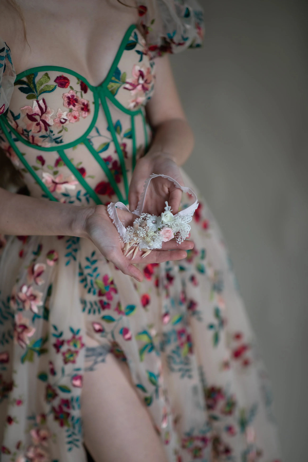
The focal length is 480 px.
Q: Of the white lace garter and the spot at (x=110, y=356), which one is farther from the camera?
A: My answer is the spot at (x=110, y=356).
Q: Please report the distance between the lens and the spot at (x=4, y=18). (in centimetres) Roughly is fine.
A: About 72cm.
Q: Depth of the spot at (x=185, y=340) from the viewer (centimetres)? Roughly is fine.
A: Maybe 94cm.
